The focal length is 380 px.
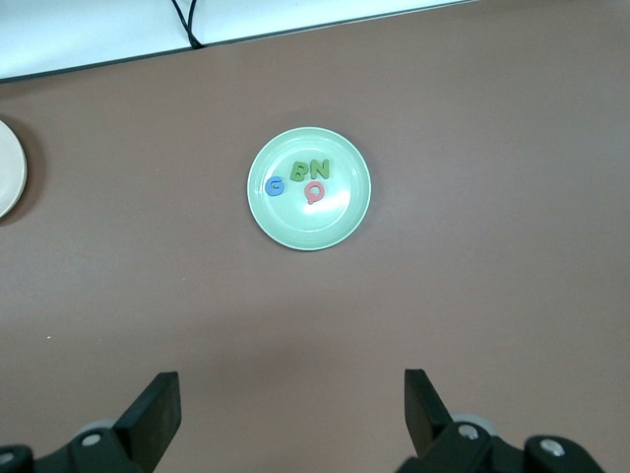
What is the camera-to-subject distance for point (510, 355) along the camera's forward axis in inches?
24.24

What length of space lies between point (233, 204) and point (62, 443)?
1.620ft

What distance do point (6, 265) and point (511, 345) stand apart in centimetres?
86.0

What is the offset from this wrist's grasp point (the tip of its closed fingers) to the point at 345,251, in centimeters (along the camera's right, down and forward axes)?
(5.6, -3.7, 46.6)

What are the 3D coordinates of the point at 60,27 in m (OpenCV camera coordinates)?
(-0.439, -0.361, 0.646)

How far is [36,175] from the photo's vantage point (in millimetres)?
650

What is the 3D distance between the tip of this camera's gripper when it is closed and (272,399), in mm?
509

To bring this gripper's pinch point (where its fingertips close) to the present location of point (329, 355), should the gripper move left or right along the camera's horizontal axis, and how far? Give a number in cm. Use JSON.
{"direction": "right", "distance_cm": 3.0}

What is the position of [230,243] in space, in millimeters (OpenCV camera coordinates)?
(-144, 10, 637)

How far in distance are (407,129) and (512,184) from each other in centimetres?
19.6

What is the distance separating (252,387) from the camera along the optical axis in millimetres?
627

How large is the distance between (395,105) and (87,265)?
58.7 centimetres

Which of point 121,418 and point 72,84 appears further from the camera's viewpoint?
point 72,84

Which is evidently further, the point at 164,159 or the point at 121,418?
the point at 164,159

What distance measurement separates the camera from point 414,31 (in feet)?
2.099

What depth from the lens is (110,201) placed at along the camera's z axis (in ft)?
2.116

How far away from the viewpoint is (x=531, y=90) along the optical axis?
2.068ft

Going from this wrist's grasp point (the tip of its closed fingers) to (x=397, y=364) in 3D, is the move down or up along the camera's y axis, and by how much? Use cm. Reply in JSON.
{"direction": "down", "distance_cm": 14.6}

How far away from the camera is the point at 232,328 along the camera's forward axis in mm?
631

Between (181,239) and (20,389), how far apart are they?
1.229 feet

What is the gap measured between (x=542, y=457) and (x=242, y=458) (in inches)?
25.17

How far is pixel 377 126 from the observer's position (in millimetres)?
636

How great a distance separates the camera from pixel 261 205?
0.625 meters

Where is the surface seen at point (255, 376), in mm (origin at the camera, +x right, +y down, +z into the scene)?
(-102, 229, 627)

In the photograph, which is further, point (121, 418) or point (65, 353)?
point (65, 353)
